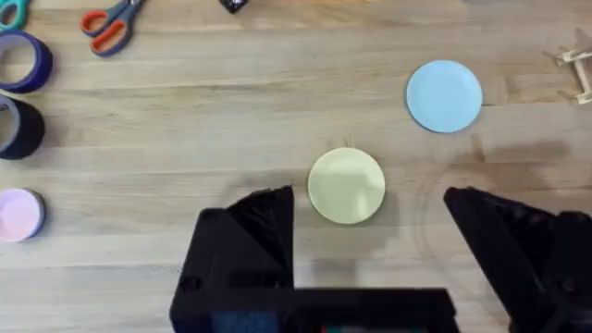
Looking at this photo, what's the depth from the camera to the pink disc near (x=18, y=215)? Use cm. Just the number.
50.6
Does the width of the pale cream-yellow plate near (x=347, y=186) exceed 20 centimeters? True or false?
false
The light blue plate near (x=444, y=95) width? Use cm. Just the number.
11.7
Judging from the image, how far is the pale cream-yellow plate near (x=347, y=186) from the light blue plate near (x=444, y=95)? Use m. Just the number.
0.206
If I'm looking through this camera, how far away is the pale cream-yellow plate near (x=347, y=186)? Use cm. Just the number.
51.4
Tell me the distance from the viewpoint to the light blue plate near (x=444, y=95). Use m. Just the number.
0.521
